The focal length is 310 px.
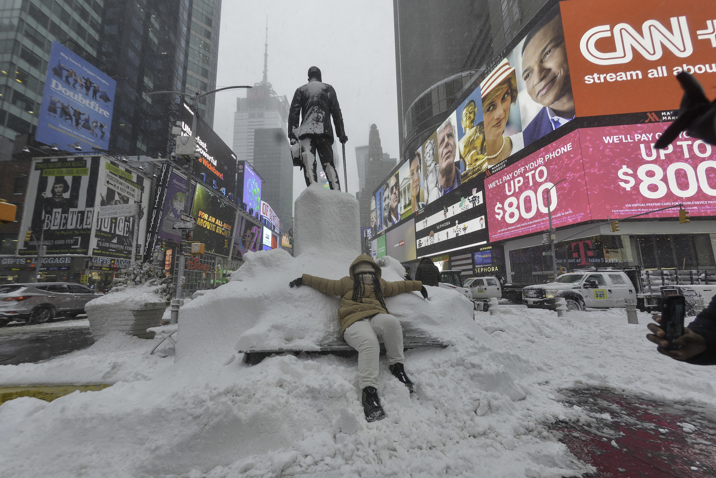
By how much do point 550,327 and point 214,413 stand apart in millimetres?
6748

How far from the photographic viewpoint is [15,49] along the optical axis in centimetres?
2905

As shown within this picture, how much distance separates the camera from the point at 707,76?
880 inches

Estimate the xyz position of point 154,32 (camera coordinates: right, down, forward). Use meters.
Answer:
(-30.84, -31.05, 46.56)

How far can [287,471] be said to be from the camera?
6.58ft

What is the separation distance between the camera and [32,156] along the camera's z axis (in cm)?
2596

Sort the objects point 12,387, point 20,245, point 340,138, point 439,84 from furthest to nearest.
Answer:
point 439,84 → point 20,245 → point 340,138 → point 12,387

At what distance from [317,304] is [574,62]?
92.8ft

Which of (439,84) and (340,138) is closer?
(340,138)

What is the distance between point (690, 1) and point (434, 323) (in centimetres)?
3484

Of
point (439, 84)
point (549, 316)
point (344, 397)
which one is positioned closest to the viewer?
point (344, 397)

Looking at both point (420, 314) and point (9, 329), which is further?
point (9, 329)

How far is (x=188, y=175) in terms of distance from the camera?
9.75 m

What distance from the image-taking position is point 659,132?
2200cm

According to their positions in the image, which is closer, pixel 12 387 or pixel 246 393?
pixel 246 393

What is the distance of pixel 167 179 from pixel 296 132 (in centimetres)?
2674

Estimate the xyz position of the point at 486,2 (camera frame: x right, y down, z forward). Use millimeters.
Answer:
(22651, -41942, 57943)

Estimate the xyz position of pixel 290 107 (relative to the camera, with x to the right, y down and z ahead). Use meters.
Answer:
(-1.38, -2.65, 6.36)

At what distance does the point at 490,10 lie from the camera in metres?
46.8

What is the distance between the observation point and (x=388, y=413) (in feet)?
8.71

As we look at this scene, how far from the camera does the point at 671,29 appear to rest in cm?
2335

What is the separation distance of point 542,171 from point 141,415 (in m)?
28.8

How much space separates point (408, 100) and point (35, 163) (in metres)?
72.6
